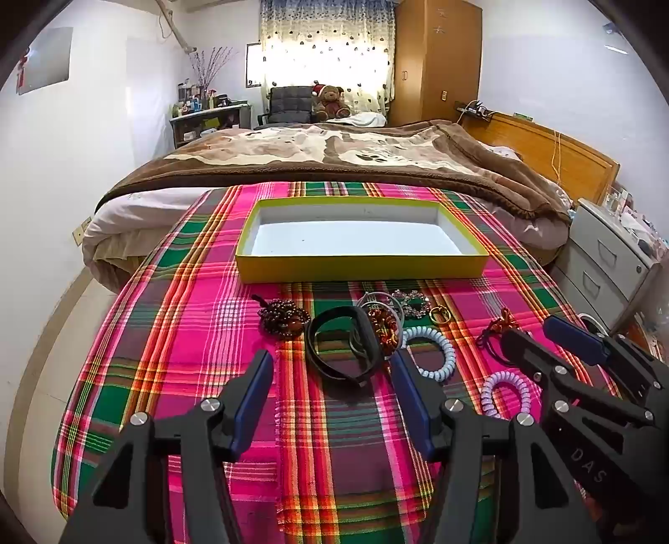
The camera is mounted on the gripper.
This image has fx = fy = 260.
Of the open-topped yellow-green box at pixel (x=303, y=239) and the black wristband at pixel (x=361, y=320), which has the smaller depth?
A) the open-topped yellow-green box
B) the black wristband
B
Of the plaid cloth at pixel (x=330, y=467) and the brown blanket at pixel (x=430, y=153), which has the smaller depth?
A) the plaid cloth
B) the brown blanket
A
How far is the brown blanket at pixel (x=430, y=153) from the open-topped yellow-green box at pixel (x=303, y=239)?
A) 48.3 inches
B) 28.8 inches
A
